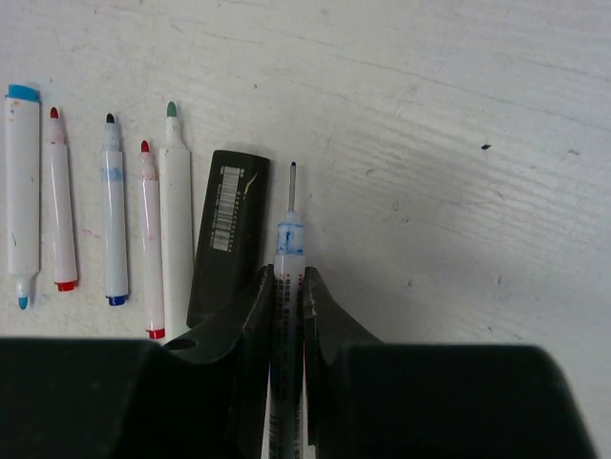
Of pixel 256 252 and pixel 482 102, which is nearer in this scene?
pixel 482 102

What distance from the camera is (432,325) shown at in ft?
0.455

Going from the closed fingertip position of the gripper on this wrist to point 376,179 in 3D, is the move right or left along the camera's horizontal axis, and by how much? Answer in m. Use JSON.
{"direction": "right", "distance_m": 0.033}

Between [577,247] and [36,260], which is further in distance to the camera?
[36,260]

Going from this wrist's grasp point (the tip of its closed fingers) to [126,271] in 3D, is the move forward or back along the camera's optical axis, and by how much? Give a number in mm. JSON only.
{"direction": "forward", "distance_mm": 26}

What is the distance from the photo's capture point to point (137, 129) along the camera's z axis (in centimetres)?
16.8

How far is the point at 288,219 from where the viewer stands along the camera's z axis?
14.0 centimetres

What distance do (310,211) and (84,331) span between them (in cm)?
13.7

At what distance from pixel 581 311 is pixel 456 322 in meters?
0.040

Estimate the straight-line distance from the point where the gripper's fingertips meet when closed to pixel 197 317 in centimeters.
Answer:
4.1

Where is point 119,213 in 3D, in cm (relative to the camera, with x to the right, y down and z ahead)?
(-8.5, -1.0, 17.0)

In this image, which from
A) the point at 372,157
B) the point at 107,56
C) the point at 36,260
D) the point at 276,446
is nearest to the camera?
the point at 276,446

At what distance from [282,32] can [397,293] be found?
10.9 cm

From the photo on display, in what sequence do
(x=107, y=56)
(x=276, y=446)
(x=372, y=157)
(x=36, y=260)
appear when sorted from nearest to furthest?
(x=276, y=446) → (x=372, y=157) → (x=107, y=56) → (x=36, y=260)

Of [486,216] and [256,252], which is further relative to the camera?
[256,252]

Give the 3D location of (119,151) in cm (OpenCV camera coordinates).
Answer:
(-8.6, -3.8, 17.1)

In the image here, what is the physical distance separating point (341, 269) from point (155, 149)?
0.321ft

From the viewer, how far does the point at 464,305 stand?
0.442 feet

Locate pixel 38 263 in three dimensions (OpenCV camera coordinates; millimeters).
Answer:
(-140, 15, 194)

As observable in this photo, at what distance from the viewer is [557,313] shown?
0.413ft

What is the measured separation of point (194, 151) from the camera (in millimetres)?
161

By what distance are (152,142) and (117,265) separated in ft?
0.191

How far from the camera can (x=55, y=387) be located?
32 millimetres

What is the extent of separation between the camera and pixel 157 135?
0.165 m

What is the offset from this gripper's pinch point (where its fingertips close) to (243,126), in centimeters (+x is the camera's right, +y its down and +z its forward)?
(-1.9, -6.1, 0.3)

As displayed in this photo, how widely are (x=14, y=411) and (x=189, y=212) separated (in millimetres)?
136

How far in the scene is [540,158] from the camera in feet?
0.403
